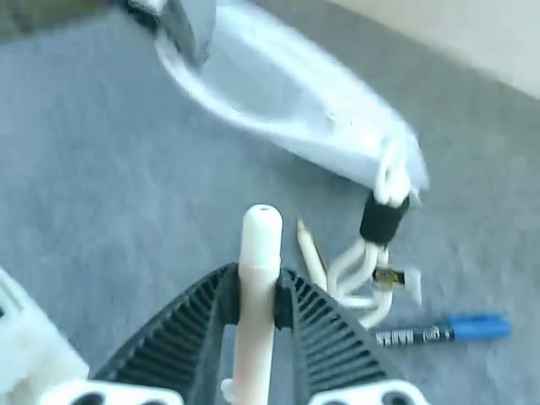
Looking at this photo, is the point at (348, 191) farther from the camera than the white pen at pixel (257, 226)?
Yes
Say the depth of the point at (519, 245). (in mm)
302 mm
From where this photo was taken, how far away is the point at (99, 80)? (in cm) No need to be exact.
47 cm
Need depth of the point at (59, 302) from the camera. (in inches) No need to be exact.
11 in
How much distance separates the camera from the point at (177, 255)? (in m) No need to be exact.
0.30 m
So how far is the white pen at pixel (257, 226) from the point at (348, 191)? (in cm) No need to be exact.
24 cm
